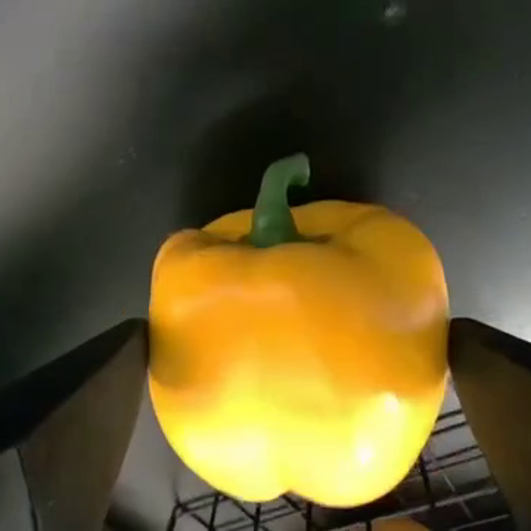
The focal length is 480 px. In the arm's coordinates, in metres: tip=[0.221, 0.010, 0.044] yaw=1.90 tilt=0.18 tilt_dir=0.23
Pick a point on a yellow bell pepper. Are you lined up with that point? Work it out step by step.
Yellow bell pepper: at (297, 354)
Going straight down, the gripper lands at: (312, 348)
Offset right in the image ≈ -0.004 m
Offset up in the image ≈ 0.008 m
Image right, in the arm's axes = (cos(yaw), sin(yaw)) = (cos(1.90), sin(1.90)) = (-0.323, 0.946)
Image up, in the arm's axes = (-sin(yaw), cos(yaw)) = (-0.946, -0.323)
Move = offset right × image right + offset up × image up = -0.004 × (-0.323, 0.946) + 0.008 × (-0.946, -0.323) = (-0.006, -0.006) m
Target = tip + move = (0.221, 0.010) + (-0.006, -0.006) = (0.215, 0.004) m
Distance to move = √((-0.006)² + (-0.006)²) = 0.008 m
Lined up (within 0.02 m)? 0.008 < 0.02, so yes
